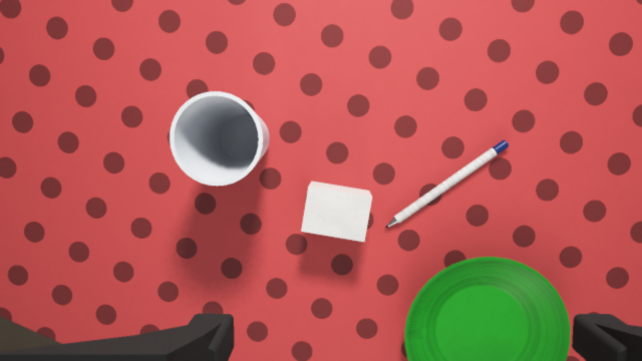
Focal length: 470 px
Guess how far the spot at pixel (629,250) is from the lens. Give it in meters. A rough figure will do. approx. 0.44 m
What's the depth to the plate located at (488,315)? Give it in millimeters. approx. 445 mm
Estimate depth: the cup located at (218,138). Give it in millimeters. approx. 433 mm
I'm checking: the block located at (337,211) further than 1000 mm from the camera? nope
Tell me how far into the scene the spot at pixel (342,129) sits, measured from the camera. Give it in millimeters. approx. 438 mm
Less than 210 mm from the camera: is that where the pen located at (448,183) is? nope
